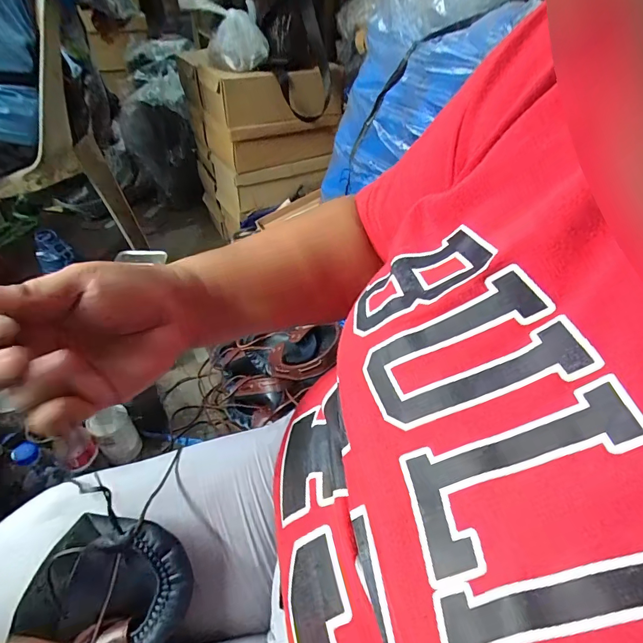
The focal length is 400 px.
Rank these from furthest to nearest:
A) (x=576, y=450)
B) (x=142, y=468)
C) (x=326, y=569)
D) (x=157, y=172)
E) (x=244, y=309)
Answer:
1. (x=157, y=172)
2. (x=142, y=468)
3. (x=244, y=309)
4. (x=326, y=569)
5. (x=576, y=450)

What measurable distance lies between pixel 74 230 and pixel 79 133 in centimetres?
55.9

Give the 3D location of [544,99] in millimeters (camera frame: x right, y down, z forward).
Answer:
(95, -95, 172)

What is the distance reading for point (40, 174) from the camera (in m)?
0.800

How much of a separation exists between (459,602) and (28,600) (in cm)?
28.8

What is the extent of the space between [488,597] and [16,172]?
0.977 meters

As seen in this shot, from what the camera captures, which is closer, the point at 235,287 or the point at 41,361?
the point at 41,361

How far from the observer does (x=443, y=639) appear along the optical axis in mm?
129

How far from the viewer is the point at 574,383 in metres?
0.143

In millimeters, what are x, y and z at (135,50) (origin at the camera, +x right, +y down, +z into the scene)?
(-603, -878, 1311)

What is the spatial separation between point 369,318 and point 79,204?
1.454 m

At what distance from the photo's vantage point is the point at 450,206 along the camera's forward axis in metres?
0.203

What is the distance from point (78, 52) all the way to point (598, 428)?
993 millimetres

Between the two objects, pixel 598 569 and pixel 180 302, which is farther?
pixel 180 302

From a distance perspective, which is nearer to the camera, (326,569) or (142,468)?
(326,569)

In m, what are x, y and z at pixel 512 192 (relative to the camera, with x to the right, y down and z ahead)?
(0.084, -0.057, 0.178)

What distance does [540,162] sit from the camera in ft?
0.557

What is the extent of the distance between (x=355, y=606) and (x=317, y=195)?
1.069 meters

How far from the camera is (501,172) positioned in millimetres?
183

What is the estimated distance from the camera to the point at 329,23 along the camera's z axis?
1046 mm

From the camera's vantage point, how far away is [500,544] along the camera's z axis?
0.133 meters

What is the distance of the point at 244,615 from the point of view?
31.1cm

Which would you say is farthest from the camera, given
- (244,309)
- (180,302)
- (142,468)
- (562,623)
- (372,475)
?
(142,468)
